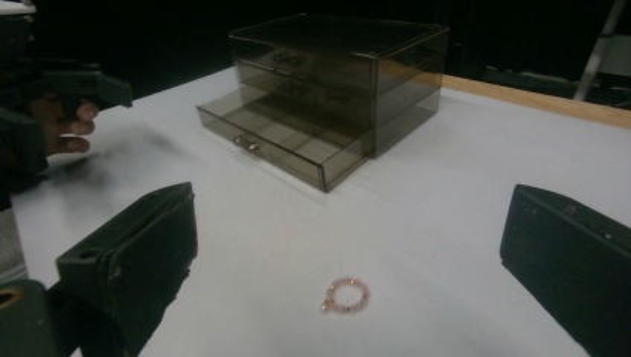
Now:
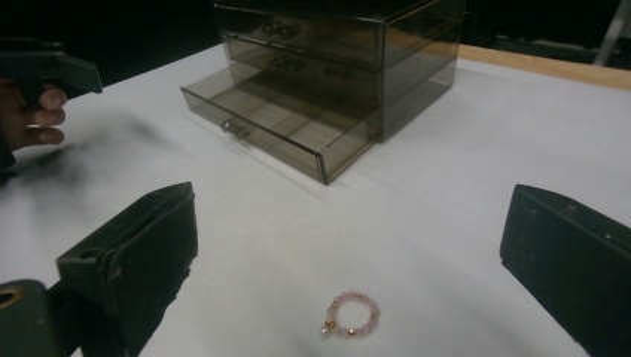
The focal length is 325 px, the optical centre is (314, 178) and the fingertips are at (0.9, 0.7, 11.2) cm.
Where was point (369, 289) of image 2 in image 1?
[362, 277]
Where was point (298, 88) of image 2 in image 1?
[301, 110]
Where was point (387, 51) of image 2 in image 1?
[380, 80]
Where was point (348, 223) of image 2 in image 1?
[345, 225]
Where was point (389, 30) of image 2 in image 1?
[383, 62]
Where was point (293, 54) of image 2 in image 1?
[298, 80]
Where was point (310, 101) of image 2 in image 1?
[312, 122]
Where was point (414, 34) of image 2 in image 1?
[408, 65]
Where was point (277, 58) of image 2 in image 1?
[284, 84]
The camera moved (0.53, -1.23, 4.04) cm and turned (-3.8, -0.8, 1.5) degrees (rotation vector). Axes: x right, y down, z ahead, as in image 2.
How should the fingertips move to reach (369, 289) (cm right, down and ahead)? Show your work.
Match in image 1: (362, 277)
Lens distortion: small
With the camera's turn undone = (362, 277) rotated by (3.8, 0.8, -1.5) degrees = (368, 253)
Disparity in y = 253 − 289 = -36 px
Pixels from centre = 253 − 178 = 75 px
Depth = (focal length × move down − pixels from centre × move ahead) ÷ disparity = (325 × (-1.23) − 75 × 4.04) ÷ (-36) = (-399.75 − 303) ÷ (-36) = -702.75 ÷ (-36) = 19.5 cm
Right of the camera = (x − centre x) × depth ÷ focal length = (369 − 314) × 19.5 ÷ 325 = 3.3 cm
Down from the camera = (y − centre y) × depth ÷ focal length = (289 − 178) × 19.5 ÷ 325 = 6.7 cm
From the fingertips = (right, down, depth) − fingertips = (3.3, 6.7, 19.5) − (0.9, 0.7, 11.2) = (2.4, 6.0, 8.3) cm
Is that point where the fingertips would close? no
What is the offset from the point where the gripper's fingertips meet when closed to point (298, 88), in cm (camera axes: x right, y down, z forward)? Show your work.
Match in image 1: (301, 110)
Lens distortion: small
With the camera's turn undone = (301, 110) rotated by (3.8, 0.8, -1.5) degrees = (303, 88)
Disparity in x = 303 − 298 = 5 px, too small to triangulate
Estimated depth ≈ 33.2 cm
Right of the camera = (x − centre x) × depth ÷ focal length = (298 − 314) × 33.2 ÷ 325 = -1.6 cm
Down from the camera = (y − centre y) × depth ÷ focal length = (88 − 178) × 33.2 ÷ 325 = -9.2 cm
From the fingertips = (right, down, depth) − fingertips = (-1.6, -9.2, 33.2) − (0.9, 0.7, 11.2) = (-2.5, -9.9, 22.0) cm
Is that point where the fingertips would close? no
